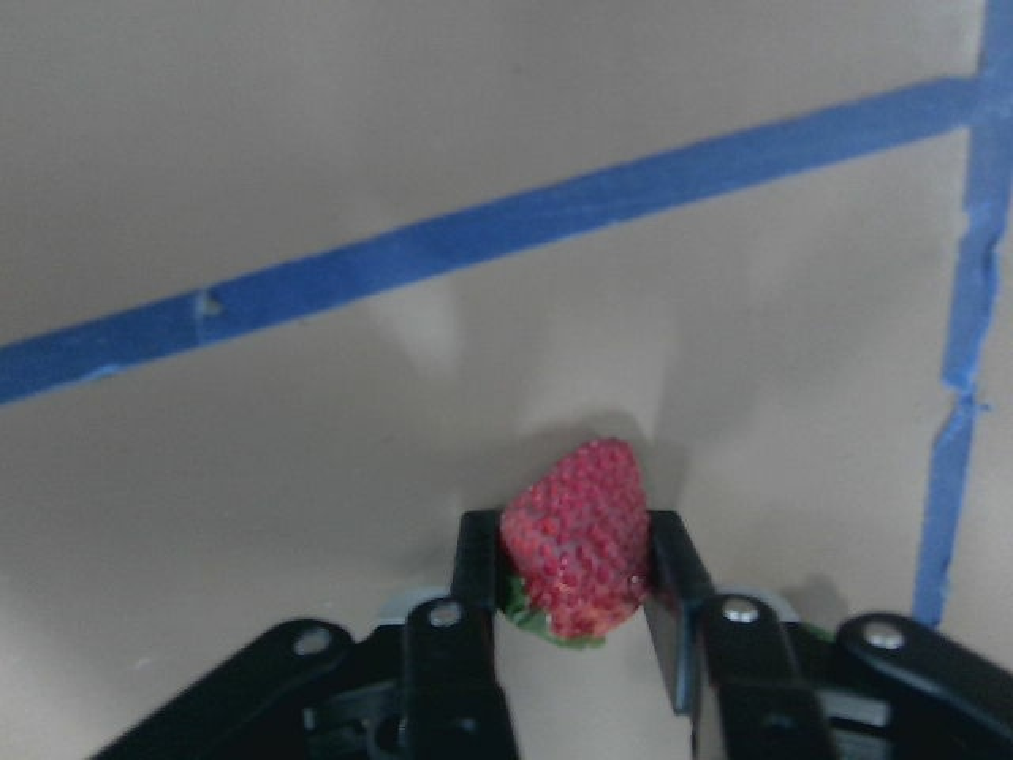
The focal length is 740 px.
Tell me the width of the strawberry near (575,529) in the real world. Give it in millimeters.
28 mm, roughly.
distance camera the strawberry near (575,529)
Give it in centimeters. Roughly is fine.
I'd estimate 13 cm.
